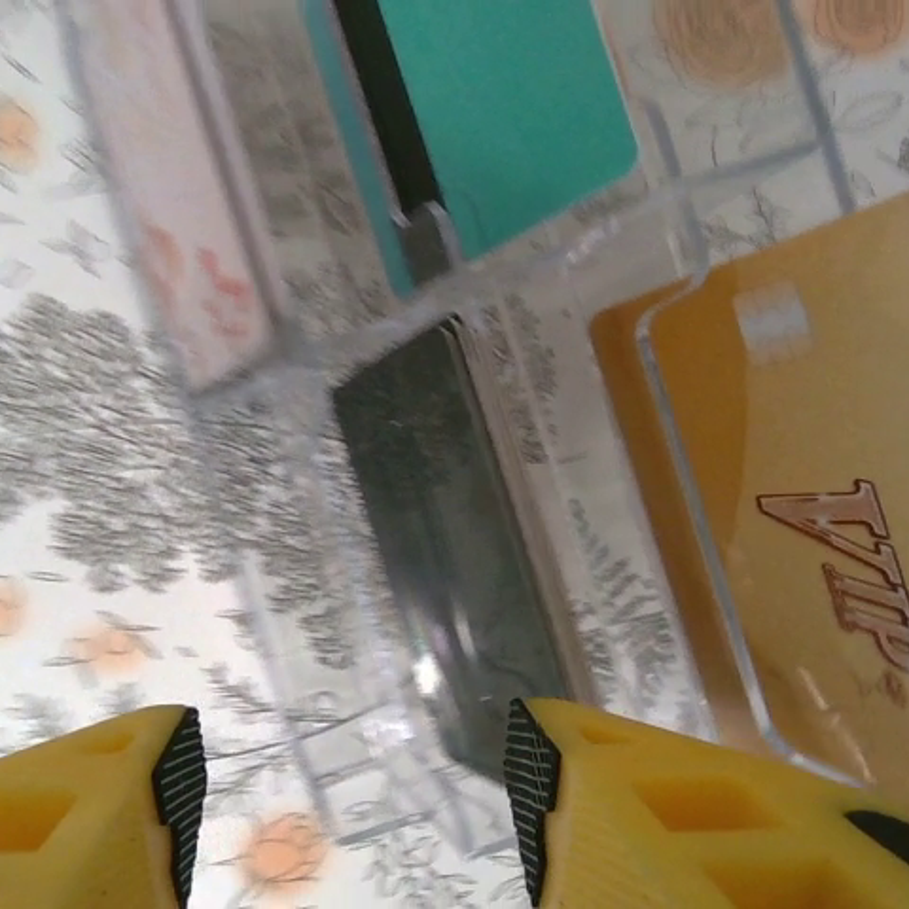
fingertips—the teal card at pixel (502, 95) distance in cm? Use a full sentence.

The teal card at pixel (502, 95) lies roughly 9.6 centimetres from the fingertips.

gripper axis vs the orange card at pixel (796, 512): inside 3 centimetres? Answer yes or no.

No.

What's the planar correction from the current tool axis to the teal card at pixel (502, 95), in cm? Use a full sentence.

The sideways and vertical offset from the gripper's axis to the teal card at pixel (502, 95) is 2.3 centimetres right and 7.4 centimetres up.

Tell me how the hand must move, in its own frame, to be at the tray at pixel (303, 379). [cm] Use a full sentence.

Seen from the gripper's frame, the fingertips reach the tray at pixel (303, 379) by moving 1.1 centimetres left, 1.0 centimetres up and 10.8 centimetres forward.

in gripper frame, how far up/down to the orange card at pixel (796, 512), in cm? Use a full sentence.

In the tool frame, the vertical correction needed to align with the orange card at pixel (796, 512) is 2.2 centimetres up.

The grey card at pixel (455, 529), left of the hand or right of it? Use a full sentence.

Horizontally, the grey card at pixel (455, 529) is offset from the gripper to the right.

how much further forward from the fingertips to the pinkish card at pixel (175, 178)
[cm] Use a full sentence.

The forward offset of the pinkish card at pixel (175, 178) from the gripper's fingertips along the approach axis is 8.7 centimetres.

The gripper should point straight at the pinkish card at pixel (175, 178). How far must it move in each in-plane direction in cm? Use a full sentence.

The planar move that aligns the end effector with the pinkish card at pixel (175, 178) is 3.5 centimetres left and 5.9 centimetres up.

